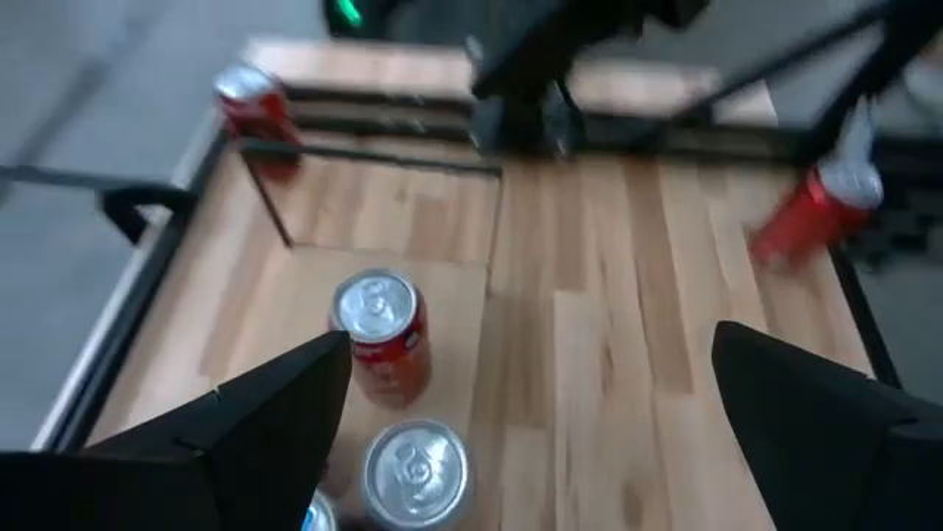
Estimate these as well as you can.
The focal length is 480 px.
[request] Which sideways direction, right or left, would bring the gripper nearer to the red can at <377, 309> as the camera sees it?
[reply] left
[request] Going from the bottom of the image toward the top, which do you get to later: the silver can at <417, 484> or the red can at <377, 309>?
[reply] the red can
